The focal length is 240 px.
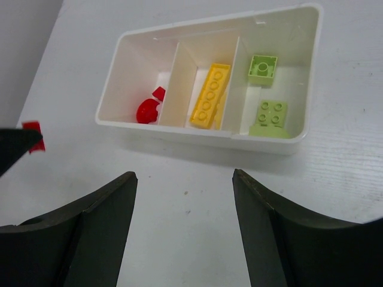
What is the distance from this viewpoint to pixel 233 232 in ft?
0.963

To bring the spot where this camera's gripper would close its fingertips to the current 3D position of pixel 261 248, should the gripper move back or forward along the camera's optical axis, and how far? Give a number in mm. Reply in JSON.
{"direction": "back", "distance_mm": 60}

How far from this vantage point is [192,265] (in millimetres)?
306

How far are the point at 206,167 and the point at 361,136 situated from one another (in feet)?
0.612

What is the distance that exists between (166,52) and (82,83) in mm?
259

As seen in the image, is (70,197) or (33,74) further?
(33,74)

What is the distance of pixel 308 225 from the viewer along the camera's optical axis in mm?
63

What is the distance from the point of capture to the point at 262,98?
314 mm

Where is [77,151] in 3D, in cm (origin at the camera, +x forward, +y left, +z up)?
(46.5, 22.8, -1.2)

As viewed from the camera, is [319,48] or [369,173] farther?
[319,48]

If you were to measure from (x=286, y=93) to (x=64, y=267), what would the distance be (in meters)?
0.301

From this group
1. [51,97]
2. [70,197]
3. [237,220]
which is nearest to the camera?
[237,220]

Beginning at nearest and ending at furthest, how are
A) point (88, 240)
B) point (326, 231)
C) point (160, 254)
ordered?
point (326, 231) < point (88, 240) < point (160, 254)

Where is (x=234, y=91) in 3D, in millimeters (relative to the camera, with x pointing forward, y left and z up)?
(282, -50, 64)

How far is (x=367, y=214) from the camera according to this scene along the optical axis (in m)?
0.239

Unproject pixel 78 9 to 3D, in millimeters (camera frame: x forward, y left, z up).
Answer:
(605, 297, 353)

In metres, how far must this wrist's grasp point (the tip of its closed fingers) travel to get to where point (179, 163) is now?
0.204

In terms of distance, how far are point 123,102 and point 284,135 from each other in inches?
9.09

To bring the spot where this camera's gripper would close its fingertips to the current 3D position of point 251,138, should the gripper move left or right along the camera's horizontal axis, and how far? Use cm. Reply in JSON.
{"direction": "right", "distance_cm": 5.9}

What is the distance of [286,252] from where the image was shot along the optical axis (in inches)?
2.55

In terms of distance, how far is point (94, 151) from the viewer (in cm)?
44.3

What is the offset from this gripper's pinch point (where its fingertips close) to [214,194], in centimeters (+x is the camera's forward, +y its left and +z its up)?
(16.8, -3.5, -4.7)

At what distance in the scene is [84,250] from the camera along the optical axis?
3.13 inches

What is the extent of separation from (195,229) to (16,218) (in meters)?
0.428

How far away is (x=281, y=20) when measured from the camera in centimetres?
24.7

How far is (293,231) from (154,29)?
1.037 feet

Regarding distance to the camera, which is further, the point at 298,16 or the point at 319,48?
the point at 319,48
